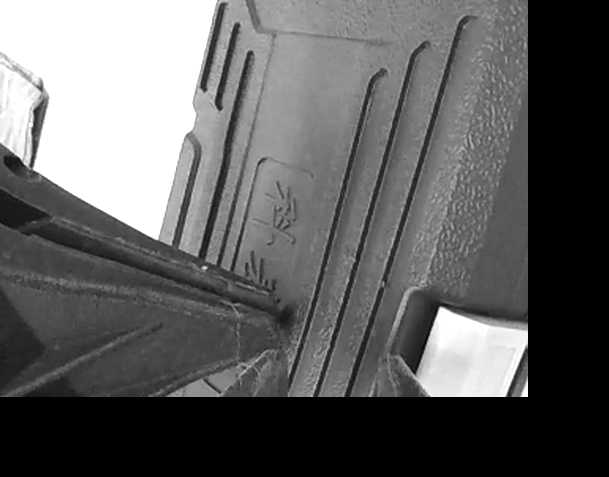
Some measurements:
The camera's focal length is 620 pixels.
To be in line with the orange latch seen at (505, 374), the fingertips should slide 44 millimetres to the right.
